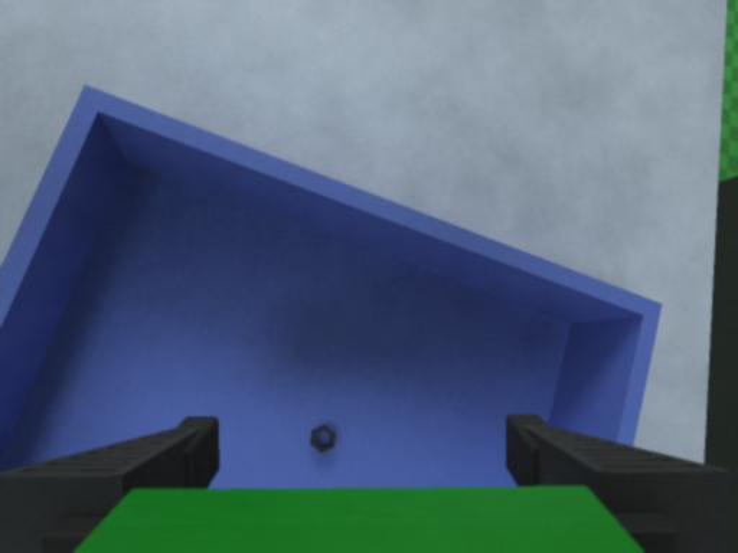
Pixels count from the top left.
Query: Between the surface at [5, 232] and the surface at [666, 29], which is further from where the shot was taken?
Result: surface at [666, 29]
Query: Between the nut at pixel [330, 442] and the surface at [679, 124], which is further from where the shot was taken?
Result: surface at [679, 124]
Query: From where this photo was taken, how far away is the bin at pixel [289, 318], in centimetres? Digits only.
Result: 24.4
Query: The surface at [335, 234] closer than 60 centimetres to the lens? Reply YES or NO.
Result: YES
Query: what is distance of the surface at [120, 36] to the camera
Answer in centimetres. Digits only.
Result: 24.9
